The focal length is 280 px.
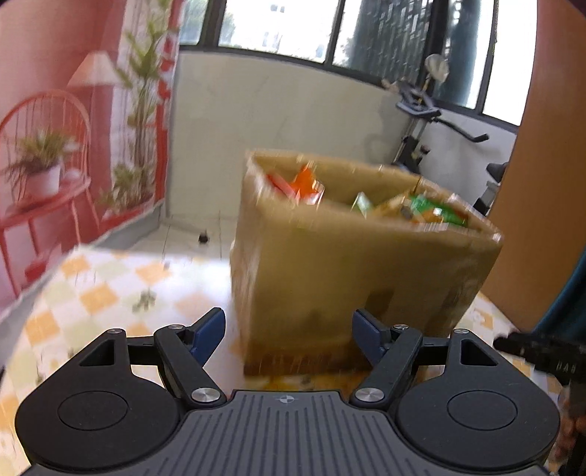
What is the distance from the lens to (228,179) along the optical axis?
1.59 meters

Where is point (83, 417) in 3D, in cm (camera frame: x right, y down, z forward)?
(-4.8, 4.1, 3.9)

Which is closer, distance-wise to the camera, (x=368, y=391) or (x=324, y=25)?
(x=368, y=391)

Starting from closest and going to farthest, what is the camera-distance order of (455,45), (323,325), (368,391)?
(368,391)
(323,325)
(455,45)

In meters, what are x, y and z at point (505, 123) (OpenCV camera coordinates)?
(1.100, -0.599, 1.027)

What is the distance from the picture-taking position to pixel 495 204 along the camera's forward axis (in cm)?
58.8

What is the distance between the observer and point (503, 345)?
39.9 cm

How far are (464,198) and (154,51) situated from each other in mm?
1620

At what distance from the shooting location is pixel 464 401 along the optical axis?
0.161 ft

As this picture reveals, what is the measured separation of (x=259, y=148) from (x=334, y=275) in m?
1.44

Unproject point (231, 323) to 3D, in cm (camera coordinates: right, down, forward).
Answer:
(-8.6, 12.0, 37.0)

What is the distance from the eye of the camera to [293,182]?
1.236 ft

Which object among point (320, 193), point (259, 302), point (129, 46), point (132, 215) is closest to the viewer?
point (259, 302)

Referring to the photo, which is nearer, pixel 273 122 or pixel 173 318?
pixel 173 318

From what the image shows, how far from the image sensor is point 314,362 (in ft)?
0.97

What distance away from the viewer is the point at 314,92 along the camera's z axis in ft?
4.73

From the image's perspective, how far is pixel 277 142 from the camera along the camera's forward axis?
1547 millimetres

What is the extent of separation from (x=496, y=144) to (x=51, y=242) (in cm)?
187.6

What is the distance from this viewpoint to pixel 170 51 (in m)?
0.95

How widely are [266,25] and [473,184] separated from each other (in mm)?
1453

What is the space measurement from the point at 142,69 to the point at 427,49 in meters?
1.81

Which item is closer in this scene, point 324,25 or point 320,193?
point 320,193

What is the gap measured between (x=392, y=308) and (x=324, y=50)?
171.4 centimetres
